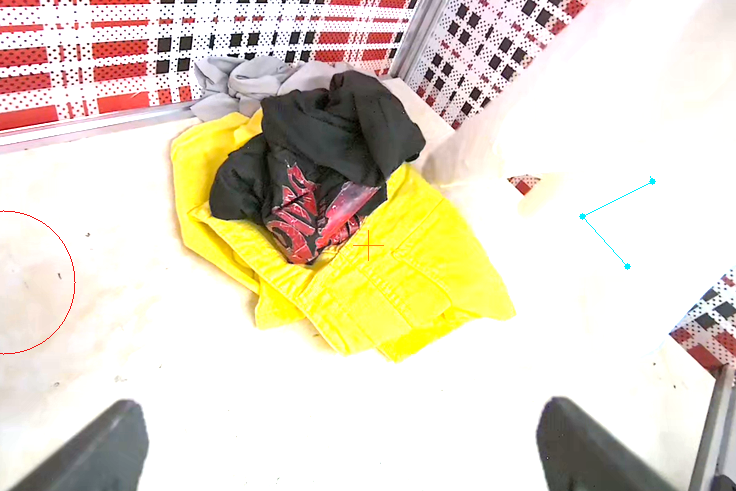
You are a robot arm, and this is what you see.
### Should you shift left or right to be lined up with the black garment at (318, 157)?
left

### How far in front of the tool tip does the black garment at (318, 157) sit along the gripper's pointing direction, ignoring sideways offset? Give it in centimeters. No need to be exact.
32

